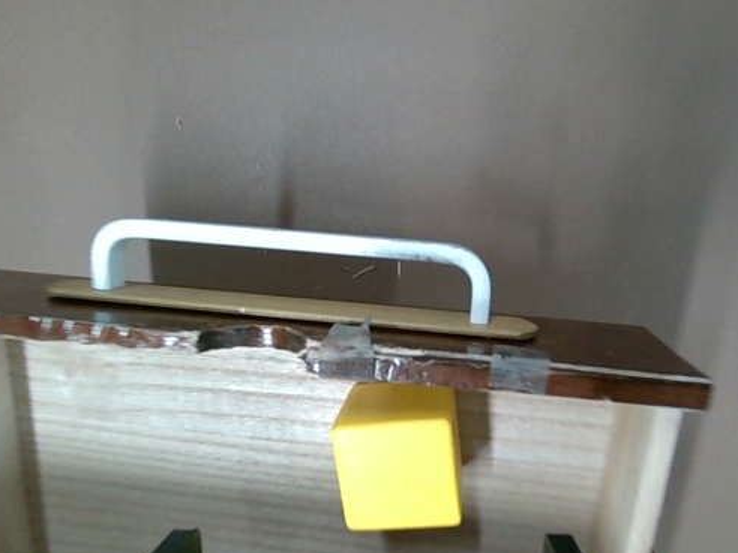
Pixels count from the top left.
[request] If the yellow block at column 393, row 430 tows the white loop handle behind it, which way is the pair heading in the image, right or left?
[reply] right
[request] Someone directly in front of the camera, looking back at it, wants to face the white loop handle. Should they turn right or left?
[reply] right
